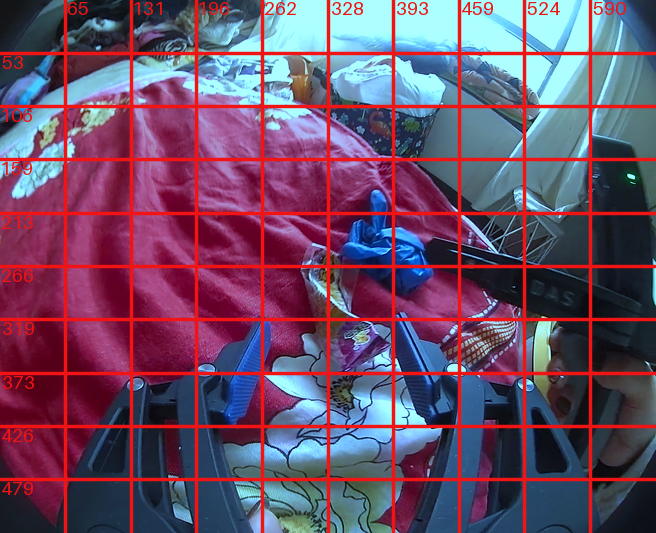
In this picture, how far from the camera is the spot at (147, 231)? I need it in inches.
5.1 in
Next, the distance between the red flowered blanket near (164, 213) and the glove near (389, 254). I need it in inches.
6.5 in
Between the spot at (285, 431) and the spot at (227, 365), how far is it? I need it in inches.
1.7 in
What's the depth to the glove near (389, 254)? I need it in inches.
7.0 in
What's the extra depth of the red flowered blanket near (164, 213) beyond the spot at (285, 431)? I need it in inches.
2.3 in
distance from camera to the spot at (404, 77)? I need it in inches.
30.4 in
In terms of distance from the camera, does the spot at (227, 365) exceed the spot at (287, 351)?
No
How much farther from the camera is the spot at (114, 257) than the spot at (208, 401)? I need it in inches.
1.7 in
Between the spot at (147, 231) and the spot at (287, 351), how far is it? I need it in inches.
4.5 in
